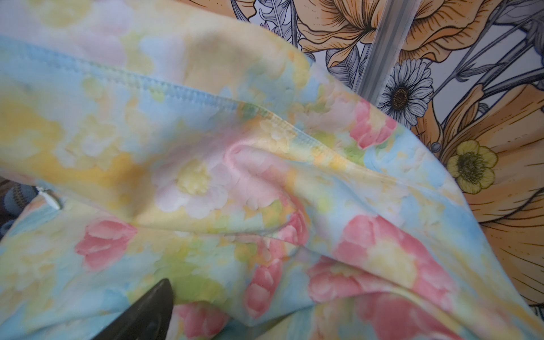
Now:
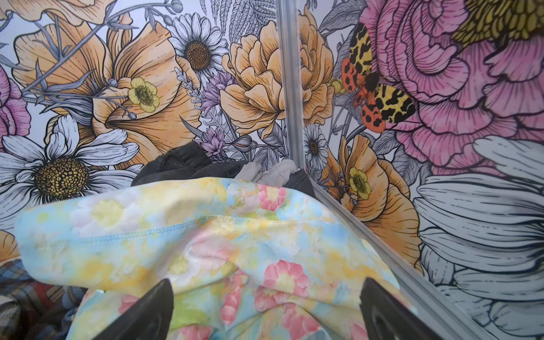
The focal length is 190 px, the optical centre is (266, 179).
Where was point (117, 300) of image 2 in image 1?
[79, 227]
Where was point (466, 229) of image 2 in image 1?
out of view
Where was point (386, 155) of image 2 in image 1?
out of view
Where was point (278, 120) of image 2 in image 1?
[361, 43]
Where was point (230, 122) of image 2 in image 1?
[296, 25]
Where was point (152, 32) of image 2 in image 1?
out of view
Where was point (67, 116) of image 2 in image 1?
out of view
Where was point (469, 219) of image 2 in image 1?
out of view
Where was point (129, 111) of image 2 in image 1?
out of view
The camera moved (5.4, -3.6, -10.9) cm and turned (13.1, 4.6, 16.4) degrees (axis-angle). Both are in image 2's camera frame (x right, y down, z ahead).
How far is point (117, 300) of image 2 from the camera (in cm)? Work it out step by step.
In image 1: (79, 227)
Lens distortion: small, but non-square pixels can throw off triangulation
Depth ≈ 20.3 cm
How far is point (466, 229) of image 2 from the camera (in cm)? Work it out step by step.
In image 1: out of view, so can't triangulate
Depth ≈ 23.4 cm
